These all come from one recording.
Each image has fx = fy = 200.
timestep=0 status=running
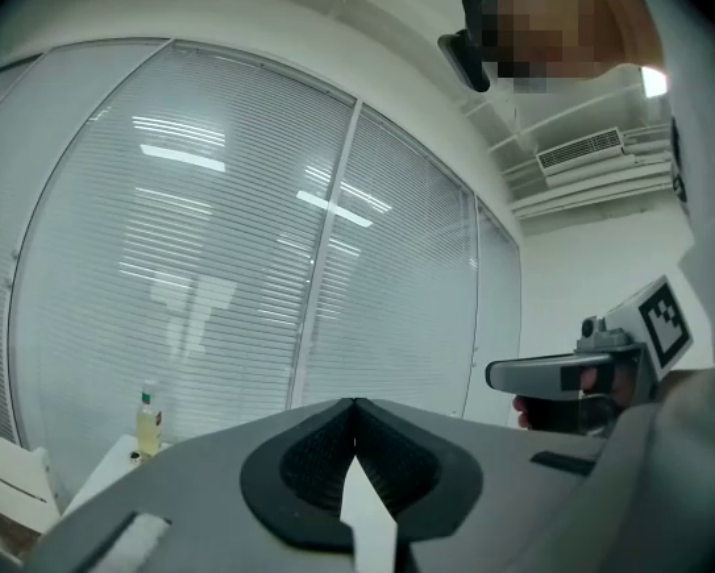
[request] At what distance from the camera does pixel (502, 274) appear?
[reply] It's 1.519 m away.
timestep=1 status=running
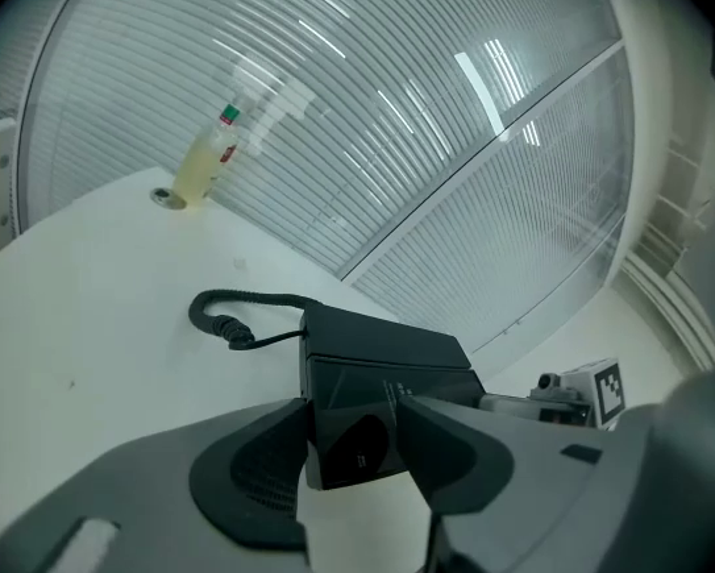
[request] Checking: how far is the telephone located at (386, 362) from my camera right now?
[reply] Roughly 0.118 m from the viewpoint.
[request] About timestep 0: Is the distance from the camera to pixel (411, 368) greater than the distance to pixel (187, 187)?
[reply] yep
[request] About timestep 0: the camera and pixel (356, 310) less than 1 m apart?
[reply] yep
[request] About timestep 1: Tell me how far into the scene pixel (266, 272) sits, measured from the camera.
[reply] 0.329 m or so.
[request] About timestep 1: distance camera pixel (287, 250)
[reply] Roughly 0.437 m.
